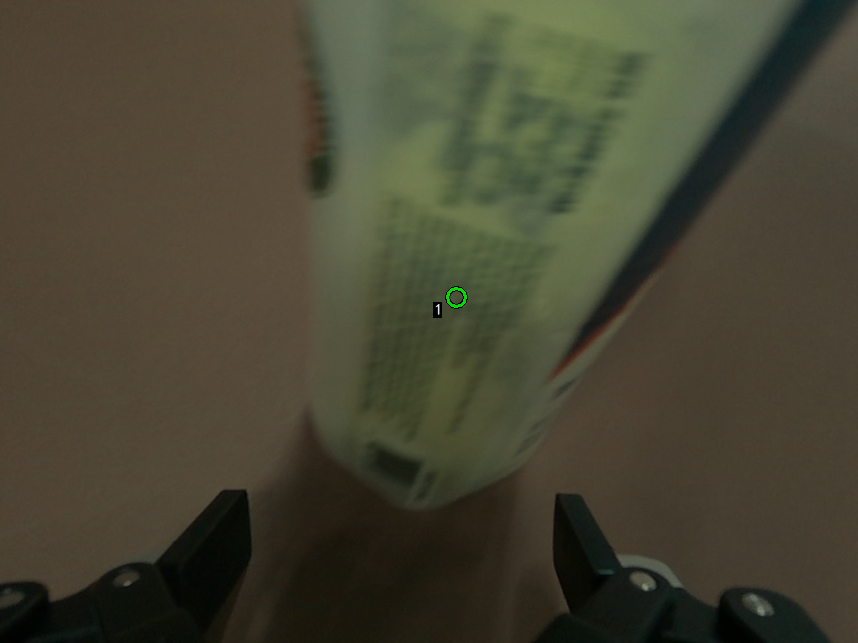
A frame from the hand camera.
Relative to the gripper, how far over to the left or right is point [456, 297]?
My estimate is 1.4 cm to the right.
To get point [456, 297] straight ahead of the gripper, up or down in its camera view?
That's a move up.
